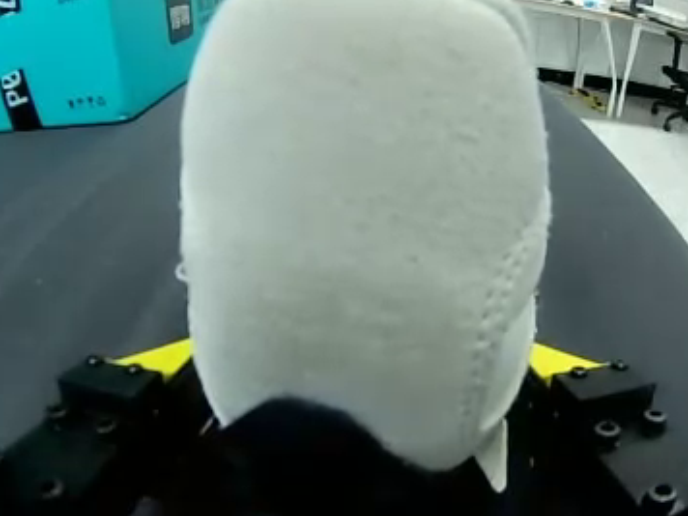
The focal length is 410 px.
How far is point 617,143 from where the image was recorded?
1.962m

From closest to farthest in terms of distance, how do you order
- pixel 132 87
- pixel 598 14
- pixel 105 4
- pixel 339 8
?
pixel 339 8 < pixel 105 4 < pixel 132 87 < pixel 598 14

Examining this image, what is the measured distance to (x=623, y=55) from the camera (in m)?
2.308

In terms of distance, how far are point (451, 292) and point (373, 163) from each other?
2.0 centimetres

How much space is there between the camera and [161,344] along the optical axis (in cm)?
14.3

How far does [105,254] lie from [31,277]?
0.046 meters

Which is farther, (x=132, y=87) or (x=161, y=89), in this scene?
(x=161, y=89)

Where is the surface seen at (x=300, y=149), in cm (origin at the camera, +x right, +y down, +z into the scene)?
(-0.6, -1.3, 5.0)

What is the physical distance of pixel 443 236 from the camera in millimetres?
52

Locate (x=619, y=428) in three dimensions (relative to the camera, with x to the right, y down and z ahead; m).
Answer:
(0.053, 0.036, 0.062)

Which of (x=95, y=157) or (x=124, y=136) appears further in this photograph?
(x=124, y=136)

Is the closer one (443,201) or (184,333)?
(443,201)

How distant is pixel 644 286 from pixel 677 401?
0.213 ft

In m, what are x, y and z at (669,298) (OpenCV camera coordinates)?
(0.152, 0.026, 0.147)

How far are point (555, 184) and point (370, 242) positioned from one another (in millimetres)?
218

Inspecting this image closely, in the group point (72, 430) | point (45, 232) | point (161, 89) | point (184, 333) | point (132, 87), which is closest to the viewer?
point (72, 430)

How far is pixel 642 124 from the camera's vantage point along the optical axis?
2.203 m

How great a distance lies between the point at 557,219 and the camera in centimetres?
19.9

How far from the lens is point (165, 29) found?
340 mm

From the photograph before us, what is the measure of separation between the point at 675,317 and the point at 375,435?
161 mm

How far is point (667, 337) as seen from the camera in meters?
0.131

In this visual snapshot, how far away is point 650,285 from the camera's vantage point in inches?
6.10

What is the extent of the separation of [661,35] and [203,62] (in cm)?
383.4
